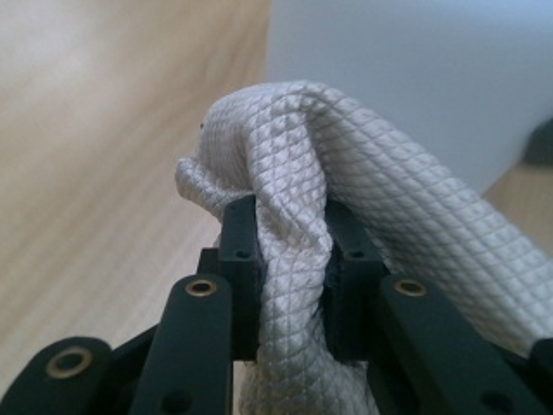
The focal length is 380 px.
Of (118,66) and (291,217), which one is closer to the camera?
(291,217)

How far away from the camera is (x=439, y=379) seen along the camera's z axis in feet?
0.170

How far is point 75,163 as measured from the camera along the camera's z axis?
0.578 feet

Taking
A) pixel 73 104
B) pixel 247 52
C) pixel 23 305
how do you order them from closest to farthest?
pixel 23 305 → pixel 73 104 → pixel 247 52

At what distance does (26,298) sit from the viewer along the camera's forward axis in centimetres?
14.3

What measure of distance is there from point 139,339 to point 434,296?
0.056m

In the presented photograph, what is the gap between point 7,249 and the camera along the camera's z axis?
0.151 m

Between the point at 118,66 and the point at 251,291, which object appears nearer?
the point at 251,291

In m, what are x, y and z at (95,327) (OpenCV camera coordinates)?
(-0.071, 0.047, 0.141)

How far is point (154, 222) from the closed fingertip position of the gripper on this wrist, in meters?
0.076

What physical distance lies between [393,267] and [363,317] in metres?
0.022

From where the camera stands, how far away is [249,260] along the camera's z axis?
0.075m

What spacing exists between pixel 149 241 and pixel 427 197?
0.118m

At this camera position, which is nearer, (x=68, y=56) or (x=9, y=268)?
(x=9, y=268)

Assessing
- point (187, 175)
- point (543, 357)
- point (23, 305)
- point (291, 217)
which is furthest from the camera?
point (23, 305)

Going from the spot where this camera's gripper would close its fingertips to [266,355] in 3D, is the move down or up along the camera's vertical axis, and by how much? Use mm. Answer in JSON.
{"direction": "down", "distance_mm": 23}

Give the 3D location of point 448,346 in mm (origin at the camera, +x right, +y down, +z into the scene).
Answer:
(26, 21, 58)

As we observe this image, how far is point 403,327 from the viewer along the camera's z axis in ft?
0.204

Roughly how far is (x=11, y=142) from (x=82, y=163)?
40 millimetres

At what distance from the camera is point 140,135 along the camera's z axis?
7.42 inches

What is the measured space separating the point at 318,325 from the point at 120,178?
0.131m

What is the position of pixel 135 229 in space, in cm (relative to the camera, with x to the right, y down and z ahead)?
(-6.3, 1.0, 16.3)

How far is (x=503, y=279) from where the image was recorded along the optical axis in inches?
3.21

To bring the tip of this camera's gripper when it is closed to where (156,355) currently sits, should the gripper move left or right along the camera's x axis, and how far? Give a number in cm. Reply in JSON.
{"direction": "left", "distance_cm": 1.8}

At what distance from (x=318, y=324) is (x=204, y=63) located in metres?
0.184

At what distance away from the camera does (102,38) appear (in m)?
0.222

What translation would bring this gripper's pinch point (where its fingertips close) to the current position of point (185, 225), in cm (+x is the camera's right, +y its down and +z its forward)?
(-4.1, 0.1, 5.3)
